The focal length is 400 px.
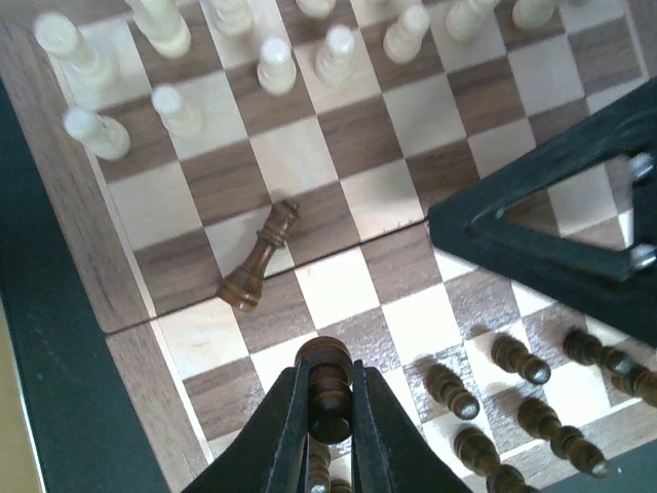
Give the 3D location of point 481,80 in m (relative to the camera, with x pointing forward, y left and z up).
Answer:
(0.180, -0.068, 0.076)

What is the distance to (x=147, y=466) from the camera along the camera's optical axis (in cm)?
19.7

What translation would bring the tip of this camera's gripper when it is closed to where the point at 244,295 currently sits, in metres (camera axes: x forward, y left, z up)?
(0.066, 0.035, 0.015)

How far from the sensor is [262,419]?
65 millimetres

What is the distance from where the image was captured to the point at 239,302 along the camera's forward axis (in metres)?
0.162

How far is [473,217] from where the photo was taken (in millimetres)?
126

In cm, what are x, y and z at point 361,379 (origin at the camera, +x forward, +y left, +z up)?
(8.1, -0.6, -2.6)

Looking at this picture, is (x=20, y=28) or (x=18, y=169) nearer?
(x=20, y=28)

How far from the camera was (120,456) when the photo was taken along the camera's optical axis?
0.640ft

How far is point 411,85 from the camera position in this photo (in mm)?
177

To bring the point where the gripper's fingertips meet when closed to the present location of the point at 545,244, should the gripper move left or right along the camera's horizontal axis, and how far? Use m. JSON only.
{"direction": "right", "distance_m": 0.059}

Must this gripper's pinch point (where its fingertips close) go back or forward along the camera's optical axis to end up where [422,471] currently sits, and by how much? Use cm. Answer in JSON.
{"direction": "back", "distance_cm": 4.4}

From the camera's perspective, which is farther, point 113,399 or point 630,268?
point 113,399

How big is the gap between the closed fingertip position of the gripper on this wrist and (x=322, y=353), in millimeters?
9

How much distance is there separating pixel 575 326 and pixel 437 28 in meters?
0.152

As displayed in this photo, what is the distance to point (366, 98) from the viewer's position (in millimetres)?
175

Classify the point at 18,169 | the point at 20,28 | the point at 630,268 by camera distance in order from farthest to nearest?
the point at 18,169 → the point at 20,28 → the point at 630,268

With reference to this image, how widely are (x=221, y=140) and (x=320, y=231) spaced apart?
0.057 m

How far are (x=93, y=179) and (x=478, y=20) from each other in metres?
0.173

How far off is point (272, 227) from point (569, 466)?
0.607 feet

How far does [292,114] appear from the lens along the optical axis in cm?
17.2

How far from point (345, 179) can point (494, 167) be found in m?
0.069

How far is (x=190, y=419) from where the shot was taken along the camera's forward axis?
0.173 meters

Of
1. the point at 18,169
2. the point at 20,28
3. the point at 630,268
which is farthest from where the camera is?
the point at 18,169

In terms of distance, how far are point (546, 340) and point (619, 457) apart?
0.335 feet

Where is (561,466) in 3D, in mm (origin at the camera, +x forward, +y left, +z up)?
(195, -113, -107)

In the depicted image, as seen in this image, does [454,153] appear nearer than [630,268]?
No
